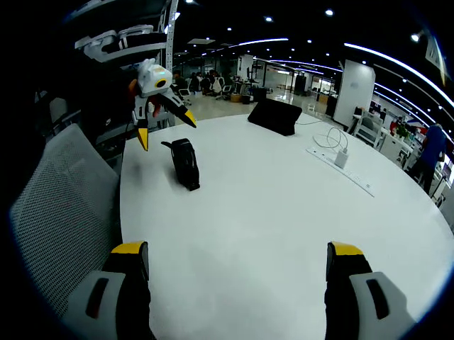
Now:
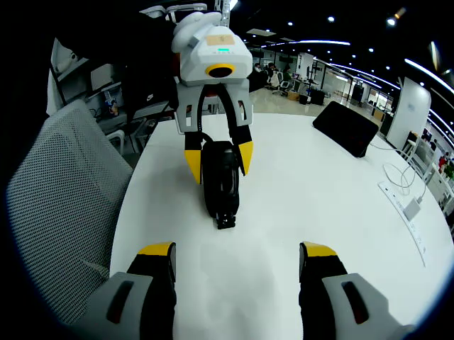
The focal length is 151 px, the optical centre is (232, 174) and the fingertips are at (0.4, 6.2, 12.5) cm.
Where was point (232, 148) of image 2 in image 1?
[188, 141]
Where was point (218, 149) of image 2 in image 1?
[179, 143]
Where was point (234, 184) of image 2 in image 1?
[193, 160]
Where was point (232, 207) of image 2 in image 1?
[195, 174]
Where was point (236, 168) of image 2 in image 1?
[192, 151]
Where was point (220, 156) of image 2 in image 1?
[182, 146]
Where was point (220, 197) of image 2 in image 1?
[187, 170]
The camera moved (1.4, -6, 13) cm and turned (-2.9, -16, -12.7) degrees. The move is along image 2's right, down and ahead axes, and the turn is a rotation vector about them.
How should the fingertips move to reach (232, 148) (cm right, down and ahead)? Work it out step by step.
Match in image 1: (188, 141)
Lens distortion: too large to triangulate
Depth: about 18.4 cm
Right of the camera = (x - centre x) * depth / focal length = (232 - 232) * 18.4 / 151 = 0.0 cm
Down from the camera = (y - centre y) * depth / focal length = (148 - 174) * 18.4 / 151 = -3.2 cm
Offset = (right, down, depth) - fingertips = (0.0, -3.2, 18.4) - (0.4, 6.2, 12.5) = (-0.4, -9.4, 5.9) cm
Would closing now pinch that exact spot? no
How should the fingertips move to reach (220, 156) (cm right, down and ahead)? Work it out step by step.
Match in image 1: (182, 146)
Lens distortion: too large to triangulate
Depth: about 17.2 cm
Right of the camera = (x - centre x) * depth / focal length = (220 - 232) * 17.2 / 151 = -1.4 cm
Down from the camera = (y - centre y) * depth / focal length = (156 - 174) * 17.2 / 151 = -2.1 cm
Offset = (right, down, depth) - fingertips = (-1.4, -2.1, 17.2) - (0.4, 6.2, 12.5) = (-1.8, -8.3, 4.7) cm
Would closing now pinch that exact spot? no
